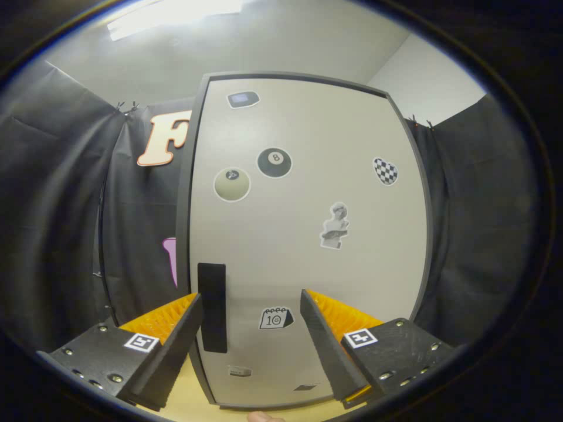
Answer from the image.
Which is closer: point (161,193), point (289,155)? Answer: point (289,155)
Tell me the distance from the viewpoint to the tall cabinet seen at (307,234). Report lengths in cm. Number only. If it isn't there, say "null". Answer: 21
Guess how far the black vertical handle is from the lens. Report lengths in cm. Number only. If it isn't there, say "null". Answer: 18
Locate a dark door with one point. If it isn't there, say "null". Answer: null
